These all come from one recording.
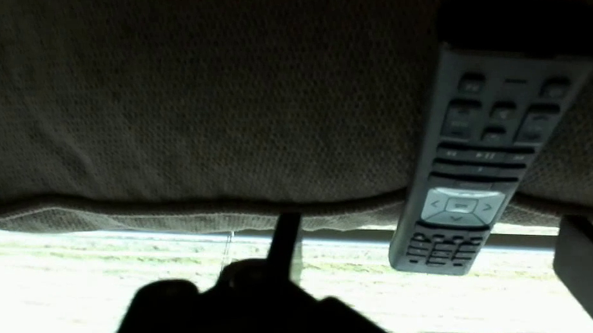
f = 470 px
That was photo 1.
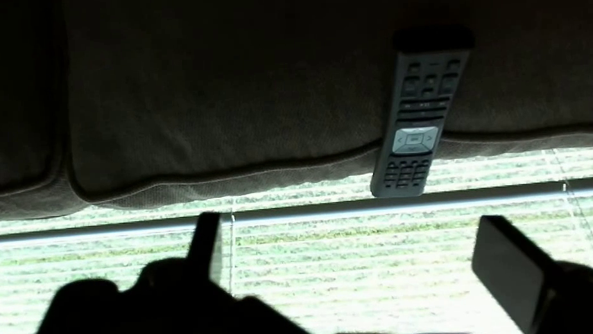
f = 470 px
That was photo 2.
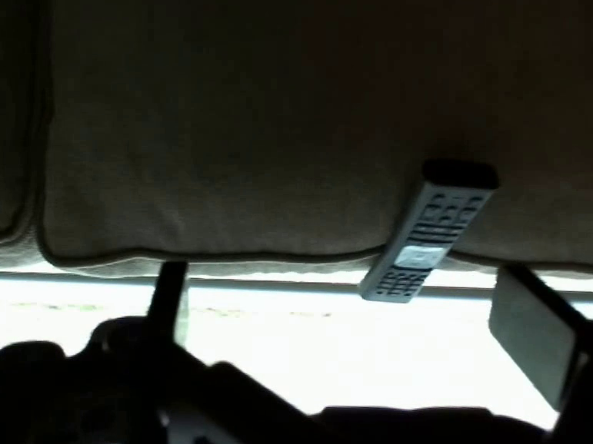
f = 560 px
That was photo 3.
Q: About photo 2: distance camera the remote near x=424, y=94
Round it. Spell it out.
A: thirty-five centimetres
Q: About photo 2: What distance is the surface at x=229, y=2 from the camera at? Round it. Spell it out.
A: thirty-eight centimetres
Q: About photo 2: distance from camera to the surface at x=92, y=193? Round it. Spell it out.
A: forty-five centimetres
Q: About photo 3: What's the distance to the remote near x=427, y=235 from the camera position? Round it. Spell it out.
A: forty-four centimetres
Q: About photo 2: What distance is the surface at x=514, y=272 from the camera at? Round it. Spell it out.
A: fourteen centimetres
